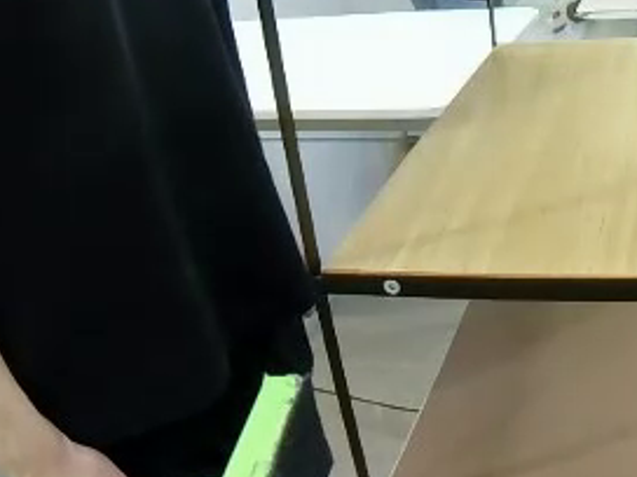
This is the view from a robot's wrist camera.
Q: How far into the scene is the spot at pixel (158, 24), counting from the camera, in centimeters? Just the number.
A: 59.8
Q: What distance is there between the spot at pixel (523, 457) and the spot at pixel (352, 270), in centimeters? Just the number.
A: 18.1
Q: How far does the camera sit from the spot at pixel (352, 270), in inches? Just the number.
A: 15.3
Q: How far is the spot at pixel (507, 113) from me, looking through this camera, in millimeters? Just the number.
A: 535
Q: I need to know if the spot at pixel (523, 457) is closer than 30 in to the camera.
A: yes
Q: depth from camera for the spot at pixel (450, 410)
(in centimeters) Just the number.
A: 53.4
